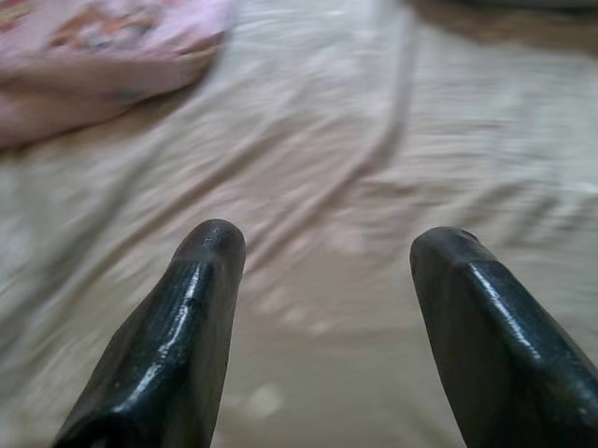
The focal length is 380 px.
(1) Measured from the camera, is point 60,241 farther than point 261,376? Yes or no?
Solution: Yes
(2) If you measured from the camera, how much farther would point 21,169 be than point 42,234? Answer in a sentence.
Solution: The depth offset of point 21,169 relative to point 42,234 is 6 cm.
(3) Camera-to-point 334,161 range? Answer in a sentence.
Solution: From where the picture was taken, point 334,161 is about 40 cm away.
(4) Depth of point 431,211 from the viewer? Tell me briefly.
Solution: The camera depth at point 431,211 is 36 cm.
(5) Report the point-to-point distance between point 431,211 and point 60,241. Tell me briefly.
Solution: Straight-line distance, point 431,211 to point 60,241: 35 cm.
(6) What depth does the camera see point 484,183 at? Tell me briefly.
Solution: The image puts point 484,183 at a depth of 37 cm.
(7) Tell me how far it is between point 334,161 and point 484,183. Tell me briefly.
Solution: The Euclidean distance from point 334,161 to point 484,183 measures 15 cm.
